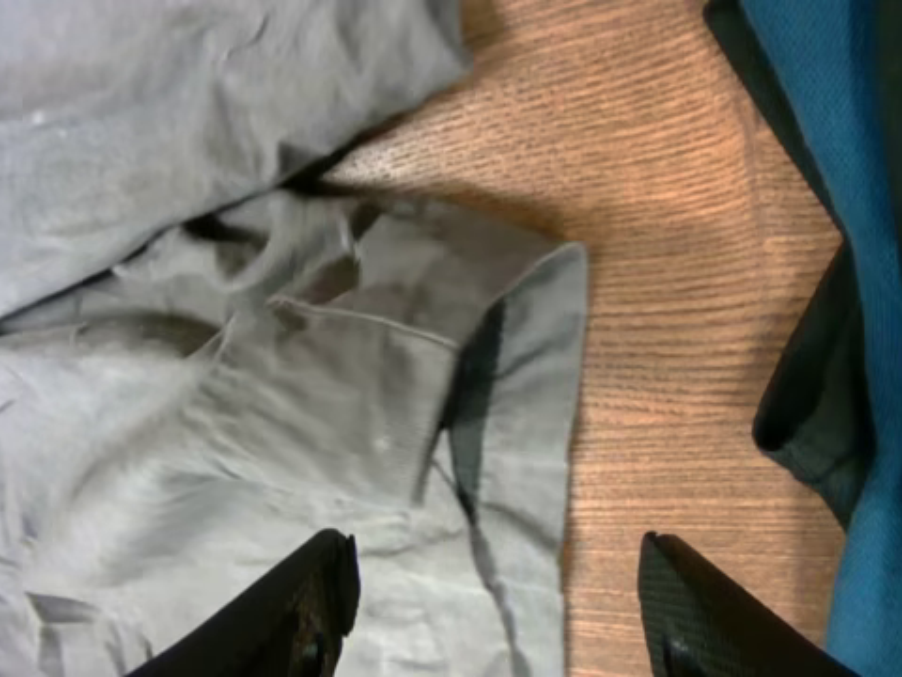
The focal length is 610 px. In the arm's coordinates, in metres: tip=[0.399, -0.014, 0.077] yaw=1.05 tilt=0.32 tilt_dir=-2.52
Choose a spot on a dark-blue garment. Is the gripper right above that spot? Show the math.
Dark-blue garment: at (889, 614)
Spot straight below the gripper: (588, 374)
Gap right in the image: about 0.079 m
Gap up in the image: about -0.048 m
Image right, in the arm's axes = (cos(yaw), sin(yaw)) = (cos(1.05), sin(1.05)) = (0.498, 0.867)
Image up, in the arm's axes = (-sin(yaw), cos(yaw)) = (-0.867, 0.498)
Move = gap right * image right + gap up * image up = 0.079 * (0.498, 0.867) + (-0.048) * (-0.867, 0.498) = (0.081, 0.045) m
New position = tip + move = (0.399, -0.014) + (0.081, 0.045) = (0.480, 0.031) m
Length of the move = sqrt(0.081^2 + 0.045^2) = 0.093 m
Lined up (within 0.02 m)? 0.093 >= 0.02, so no
